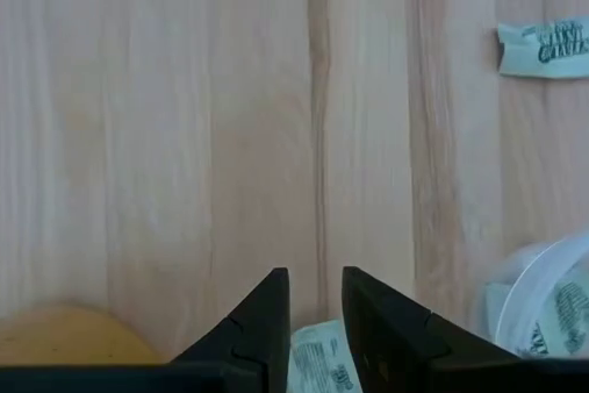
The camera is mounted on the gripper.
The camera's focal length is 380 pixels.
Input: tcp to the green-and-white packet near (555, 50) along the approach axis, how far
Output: Looks like 0.103 m.
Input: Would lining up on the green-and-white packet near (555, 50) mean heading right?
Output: Yep
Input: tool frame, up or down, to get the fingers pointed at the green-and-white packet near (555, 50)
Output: Go up.
